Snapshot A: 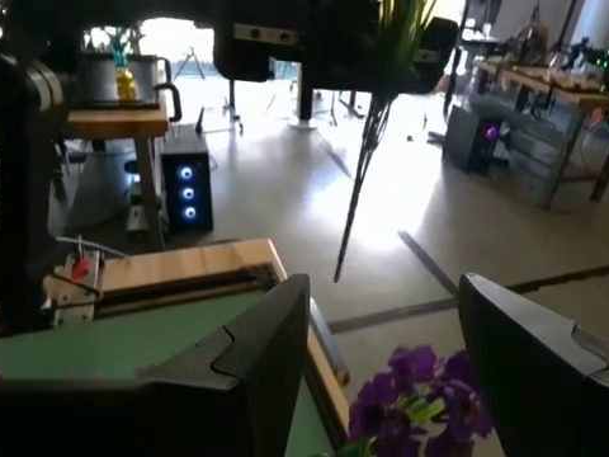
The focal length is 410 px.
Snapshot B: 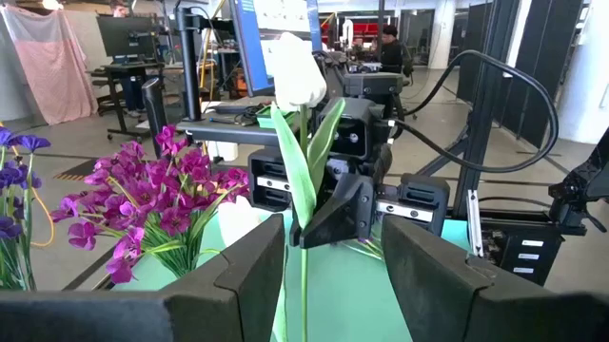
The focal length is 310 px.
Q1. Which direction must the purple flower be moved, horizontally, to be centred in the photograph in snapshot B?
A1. right

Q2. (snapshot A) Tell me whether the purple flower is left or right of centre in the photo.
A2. right

